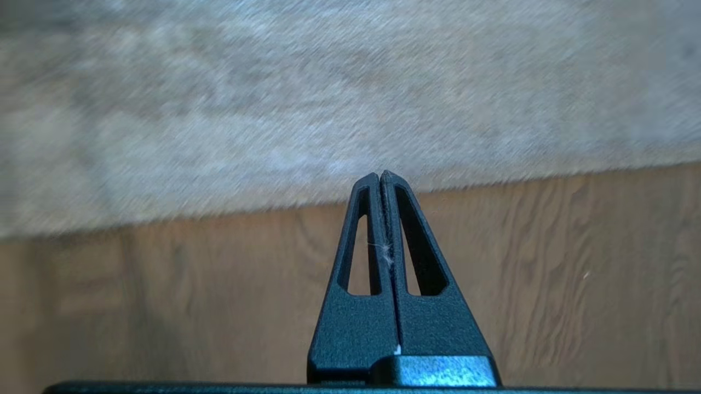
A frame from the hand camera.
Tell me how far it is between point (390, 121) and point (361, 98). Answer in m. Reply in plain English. The actual distance between point (390, 121) and point (361, 98) is close to 0.040 m.
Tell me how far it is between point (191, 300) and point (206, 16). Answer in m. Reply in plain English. The actual distance between point (191, 300) and point (206, 16) is close to 0.311 m.
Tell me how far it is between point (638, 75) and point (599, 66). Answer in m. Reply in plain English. The actual distance between point (638, 75) and point (599, 66) is close to 0.055 m.
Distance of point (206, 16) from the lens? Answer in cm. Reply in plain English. The camera is separated from point (206, 16) by 34.4 cm.
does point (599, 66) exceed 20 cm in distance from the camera yes
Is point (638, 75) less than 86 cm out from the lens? yes
